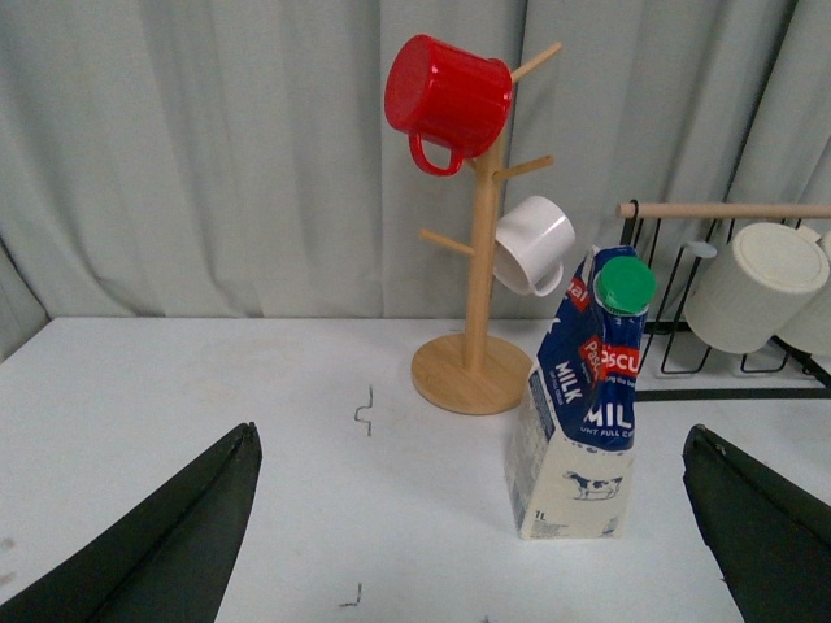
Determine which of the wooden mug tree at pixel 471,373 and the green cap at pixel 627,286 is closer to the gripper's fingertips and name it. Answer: The green cap.
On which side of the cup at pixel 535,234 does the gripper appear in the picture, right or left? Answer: Left.
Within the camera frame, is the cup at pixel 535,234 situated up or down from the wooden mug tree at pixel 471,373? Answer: Up.
